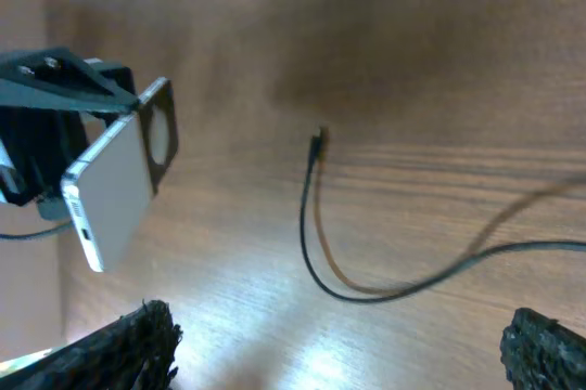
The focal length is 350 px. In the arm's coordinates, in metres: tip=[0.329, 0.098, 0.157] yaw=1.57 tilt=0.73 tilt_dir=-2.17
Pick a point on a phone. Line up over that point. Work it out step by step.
Phone: at (112, 178)
Spot straight below the gripper: (497, 239)
Offset right in the picture: about -0.184 m
Offset up in the picture: about 0.038 m
Picture right, in the arm's axes = (cos(yaw), sin(yaw)) = (cos(1.57), sin(1.57)) = (0.001, 1.000)
Picture up, in the arm's axes = (-sin(yaw), cos(yaw)) = (-1.000, 0.001)
Move = offset right * picture right + offset up * picture up = -0.184 * (0.001, 1.000) + 0.038 * (-1.000, 0.001) = (-0.038, -0.184) m
Target = tip + move = (0.329, 0.098) + (-0.038, -0.184) = (0.291, -0.086) m
Distance to move = sqrt((-0.038)^2 + (-0.184)^2) = 0.188 m
Lined up before the move (within 0.02 m)? 0.188 >= 0.02, so no
